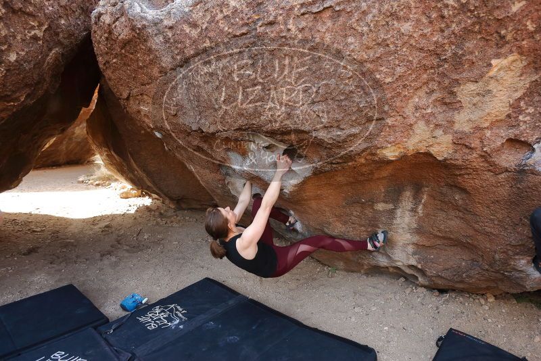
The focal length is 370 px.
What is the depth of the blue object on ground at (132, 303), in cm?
272.3
